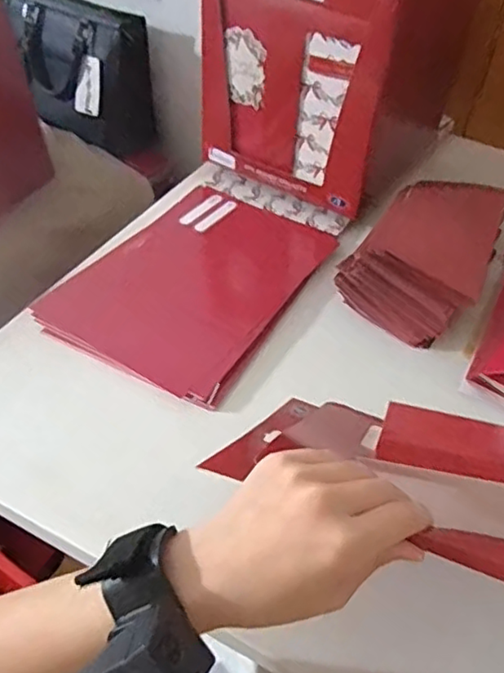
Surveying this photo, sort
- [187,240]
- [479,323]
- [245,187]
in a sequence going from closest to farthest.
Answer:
[479,323] < [187,240] < [245,187]

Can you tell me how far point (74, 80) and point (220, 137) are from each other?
431mm

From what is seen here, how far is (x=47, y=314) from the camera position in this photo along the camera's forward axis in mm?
574

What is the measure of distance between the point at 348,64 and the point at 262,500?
17.41 inches

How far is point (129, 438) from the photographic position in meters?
0.486

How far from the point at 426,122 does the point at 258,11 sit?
263 mm

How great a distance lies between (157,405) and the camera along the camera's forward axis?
1.635 ft

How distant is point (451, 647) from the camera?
0.382 meters

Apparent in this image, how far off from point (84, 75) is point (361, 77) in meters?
0.598

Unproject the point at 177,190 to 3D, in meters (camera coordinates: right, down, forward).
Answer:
(-0.084, -0.163, 0.718)

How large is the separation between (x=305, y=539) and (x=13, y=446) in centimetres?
30.6

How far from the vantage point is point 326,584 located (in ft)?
0.867

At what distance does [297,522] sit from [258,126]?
21.69 inches

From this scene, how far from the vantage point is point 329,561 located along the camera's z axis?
25.8 centimetres

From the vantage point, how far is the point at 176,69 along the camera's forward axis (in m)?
1.110

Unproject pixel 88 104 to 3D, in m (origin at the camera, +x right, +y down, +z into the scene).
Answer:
(-0.263, -0.371, 1.035)

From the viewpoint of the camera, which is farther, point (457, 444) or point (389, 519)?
point (457, 444)

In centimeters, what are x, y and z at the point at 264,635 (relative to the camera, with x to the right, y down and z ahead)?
(0.8, 19.4, 39.0)

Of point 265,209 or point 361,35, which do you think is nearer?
point 361,35

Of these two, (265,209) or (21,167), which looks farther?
(21,167)

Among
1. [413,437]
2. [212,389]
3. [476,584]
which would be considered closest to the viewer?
[476,584]

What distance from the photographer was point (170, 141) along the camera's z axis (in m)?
1.194

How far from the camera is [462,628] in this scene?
1.263 ft
